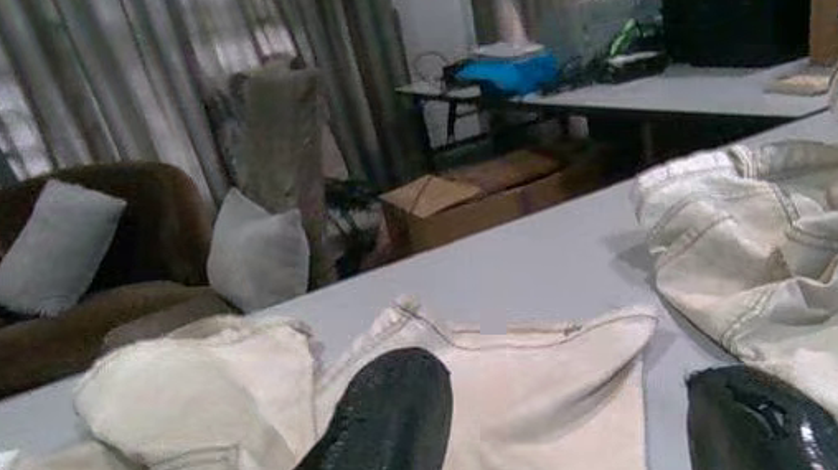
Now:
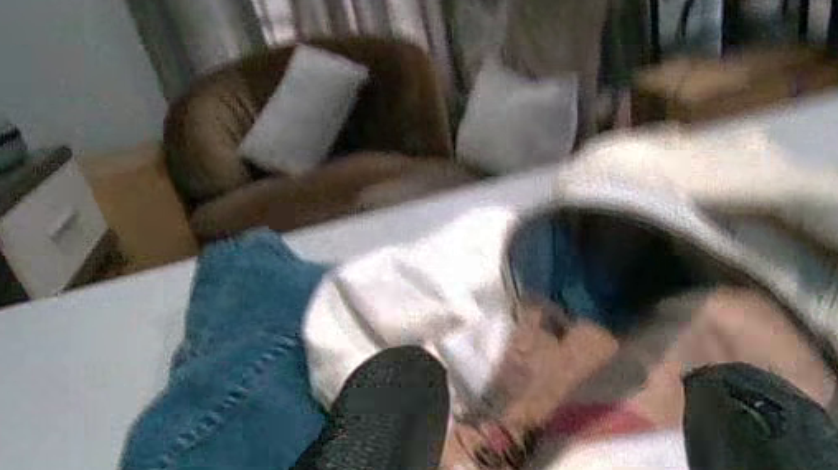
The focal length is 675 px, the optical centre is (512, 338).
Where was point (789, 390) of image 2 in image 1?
on the gripper
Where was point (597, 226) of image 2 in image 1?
out of view
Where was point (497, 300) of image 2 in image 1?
out of view
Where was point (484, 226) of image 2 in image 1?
out of view
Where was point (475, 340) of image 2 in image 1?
out of view
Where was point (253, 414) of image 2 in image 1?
out of view
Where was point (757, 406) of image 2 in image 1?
on the gripper
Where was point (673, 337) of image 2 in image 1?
out of view
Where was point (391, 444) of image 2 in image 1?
on the gripper
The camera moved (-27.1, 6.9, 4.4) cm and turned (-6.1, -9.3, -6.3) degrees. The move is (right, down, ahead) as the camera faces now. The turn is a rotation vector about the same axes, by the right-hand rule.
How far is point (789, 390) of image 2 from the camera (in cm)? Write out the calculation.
Match in image 1: it moves with the camera, so can't triangulate
Depth ≈ 8.5 cm
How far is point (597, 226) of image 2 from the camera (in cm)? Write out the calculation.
Match in image 1: out of view, so can't triangulate
Depth ≈ 25.7 cm
